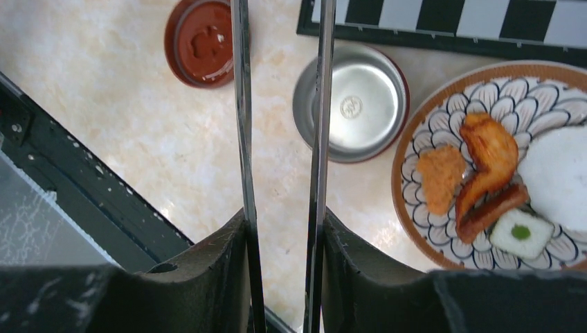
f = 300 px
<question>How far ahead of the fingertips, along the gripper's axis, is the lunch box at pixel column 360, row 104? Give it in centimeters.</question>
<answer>~18.5 cm.</answer>
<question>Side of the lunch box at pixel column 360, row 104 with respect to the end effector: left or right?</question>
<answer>Right.</answer>
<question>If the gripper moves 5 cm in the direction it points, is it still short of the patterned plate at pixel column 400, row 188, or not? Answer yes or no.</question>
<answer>Yes.</answer>
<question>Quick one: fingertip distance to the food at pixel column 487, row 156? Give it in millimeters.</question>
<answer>~226 mm.</answer>
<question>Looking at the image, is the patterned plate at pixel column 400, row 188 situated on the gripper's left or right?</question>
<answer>Right.</answer>
